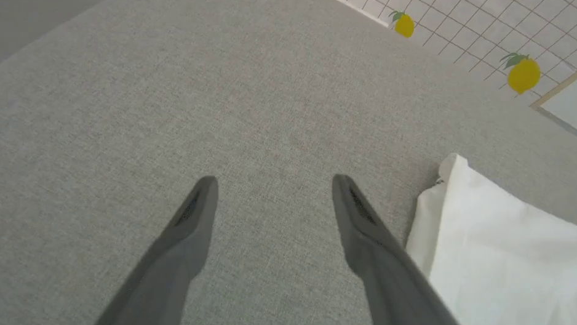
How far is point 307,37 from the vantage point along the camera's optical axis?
33.3cm

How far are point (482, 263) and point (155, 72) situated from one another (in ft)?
0.915

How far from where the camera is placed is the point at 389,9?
0.838 metres

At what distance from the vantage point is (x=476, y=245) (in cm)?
21.3

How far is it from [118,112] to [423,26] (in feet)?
2.823

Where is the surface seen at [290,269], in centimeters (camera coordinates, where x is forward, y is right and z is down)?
(19.1, 0.1, 6.8)

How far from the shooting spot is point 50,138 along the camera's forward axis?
17.7 cm

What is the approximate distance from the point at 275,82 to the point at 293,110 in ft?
0.115

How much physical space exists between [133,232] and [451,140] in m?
0.292

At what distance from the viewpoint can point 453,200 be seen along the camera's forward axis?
0.224 meters

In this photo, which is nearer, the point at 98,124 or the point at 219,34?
the point at 98,124

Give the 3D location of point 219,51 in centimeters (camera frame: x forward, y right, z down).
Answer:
(27.8, -6.4, -10.4)

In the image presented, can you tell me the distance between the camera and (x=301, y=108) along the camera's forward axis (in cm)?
26.7

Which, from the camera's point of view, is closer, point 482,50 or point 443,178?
point 443,178

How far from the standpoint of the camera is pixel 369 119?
0.941 ft

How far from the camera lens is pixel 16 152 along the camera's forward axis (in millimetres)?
159
